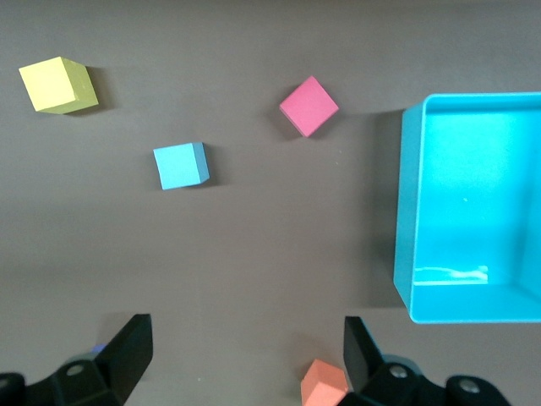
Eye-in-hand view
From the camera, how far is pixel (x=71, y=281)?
583 mm
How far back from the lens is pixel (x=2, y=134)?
532 mm
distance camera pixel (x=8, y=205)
557 mm
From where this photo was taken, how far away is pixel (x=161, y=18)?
491 mm
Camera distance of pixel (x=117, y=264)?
575 mm
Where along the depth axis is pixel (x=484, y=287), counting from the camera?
558 mm
